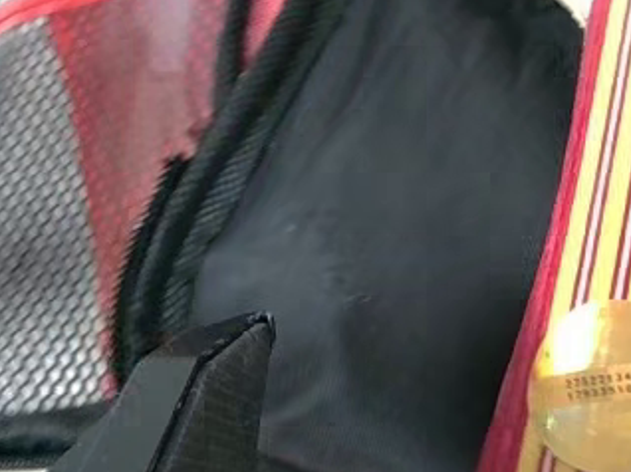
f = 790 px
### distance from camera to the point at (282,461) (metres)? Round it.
approx. 0.12 m

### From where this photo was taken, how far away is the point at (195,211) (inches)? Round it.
approx. 6 in

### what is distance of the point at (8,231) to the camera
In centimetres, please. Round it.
approx. 19 cm

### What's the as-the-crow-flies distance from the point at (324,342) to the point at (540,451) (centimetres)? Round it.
approx. 4 cm

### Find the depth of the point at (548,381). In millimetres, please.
approx. 94 mm

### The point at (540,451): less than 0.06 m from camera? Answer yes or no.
no

